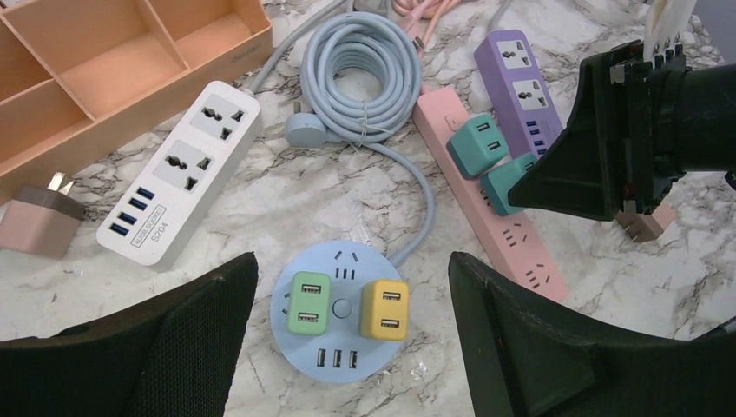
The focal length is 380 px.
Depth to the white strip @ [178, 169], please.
28.8 cm
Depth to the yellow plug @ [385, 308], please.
25.2 cm
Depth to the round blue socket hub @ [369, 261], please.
30.5 cm
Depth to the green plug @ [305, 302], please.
24.1 cm
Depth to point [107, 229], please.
26.6 cm
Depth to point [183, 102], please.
32.2 cm
